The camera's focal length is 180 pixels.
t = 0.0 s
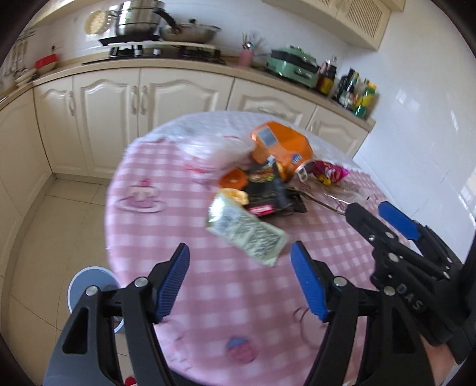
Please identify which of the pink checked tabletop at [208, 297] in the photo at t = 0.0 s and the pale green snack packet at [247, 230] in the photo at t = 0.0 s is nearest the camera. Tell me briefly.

The pink checked tabletop is closer to the camera.

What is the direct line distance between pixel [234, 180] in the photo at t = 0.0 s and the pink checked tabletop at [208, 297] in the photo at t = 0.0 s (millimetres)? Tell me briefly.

141 millimeters

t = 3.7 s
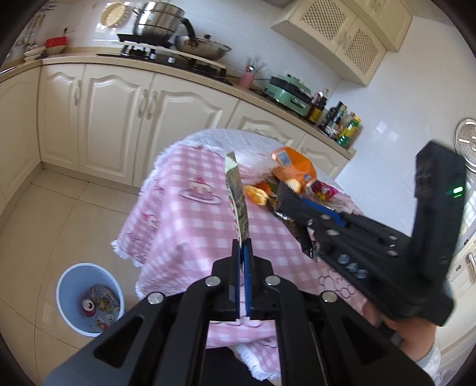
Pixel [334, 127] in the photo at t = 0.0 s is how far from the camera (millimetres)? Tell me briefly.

Estimated at 827 millimeters.

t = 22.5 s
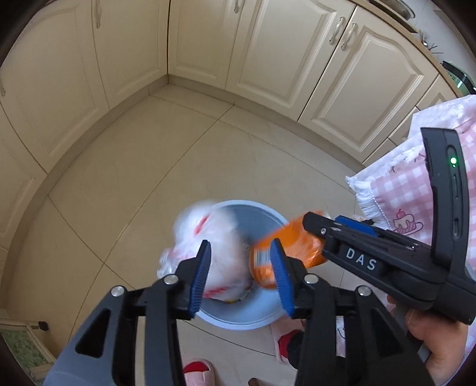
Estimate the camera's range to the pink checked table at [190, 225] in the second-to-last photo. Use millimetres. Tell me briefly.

It's 189 millimeters away.

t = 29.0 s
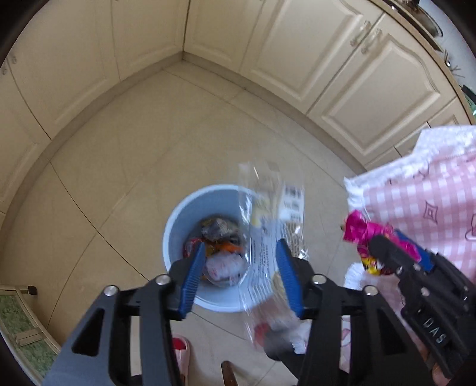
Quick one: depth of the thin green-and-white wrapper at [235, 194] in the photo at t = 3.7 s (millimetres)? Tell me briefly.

Estimated at 105 millimeters.

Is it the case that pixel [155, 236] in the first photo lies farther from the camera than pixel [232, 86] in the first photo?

No.

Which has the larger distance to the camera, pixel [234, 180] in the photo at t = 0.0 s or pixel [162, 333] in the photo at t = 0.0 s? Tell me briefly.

Pixel [234, 180] in the photo at t = 0.0 s.

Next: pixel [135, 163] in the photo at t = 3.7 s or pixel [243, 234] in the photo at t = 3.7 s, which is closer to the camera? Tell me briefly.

Pixel [243, 234] in the photo at t = 3.7 s is closer to the camera.

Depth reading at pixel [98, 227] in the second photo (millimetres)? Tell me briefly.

758 millimeters from the camera.

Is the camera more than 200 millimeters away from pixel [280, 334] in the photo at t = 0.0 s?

No.

